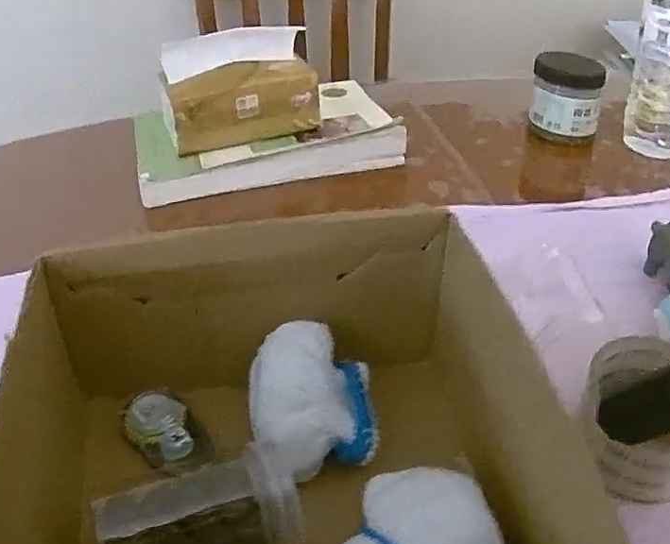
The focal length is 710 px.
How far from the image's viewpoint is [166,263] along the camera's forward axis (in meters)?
0.352

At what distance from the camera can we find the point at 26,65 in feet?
4.289

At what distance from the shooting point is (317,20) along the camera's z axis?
1.353 m

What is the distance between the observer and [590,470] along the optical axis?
0.768 ft

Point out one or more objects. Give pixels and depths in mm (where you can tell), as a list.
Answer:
- dark-lidded jar [565, 98]: 648 mm
- open cardboard box [249, 235]: 354 mm
- water bottle [664, 56]
- small round jar [159, 424]: 367 mm
- round tin [650, 453]
- grey figurine [669, 245]

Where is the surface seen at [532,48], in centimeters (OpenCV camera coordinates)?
(43.5, -51.8, 150.0)

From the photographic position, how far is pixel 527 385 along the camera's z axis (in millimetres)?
290

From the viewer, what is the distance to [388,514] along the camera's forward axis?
0.297 metres

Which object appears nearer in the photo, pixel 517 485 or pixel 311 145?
pixel 517 485

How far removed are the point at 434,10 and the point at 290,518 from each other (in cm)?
132.8

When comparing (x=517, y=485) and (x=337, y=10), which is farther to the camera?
(x=337, y=10)

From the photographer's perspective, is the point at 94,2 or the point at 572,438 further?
the point at 94,2

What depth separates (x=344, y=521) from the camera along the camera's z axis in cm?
33.4

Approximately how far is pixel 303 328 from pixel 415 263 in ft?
0.228

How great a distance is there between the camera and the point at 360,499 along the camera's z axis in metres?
0.345

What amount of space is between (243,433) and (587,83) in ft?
1.566

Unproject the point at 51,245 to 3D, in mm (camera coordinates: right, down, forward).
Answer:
(-235, -29, 558)

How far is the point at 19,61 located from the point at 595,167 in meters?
1.147
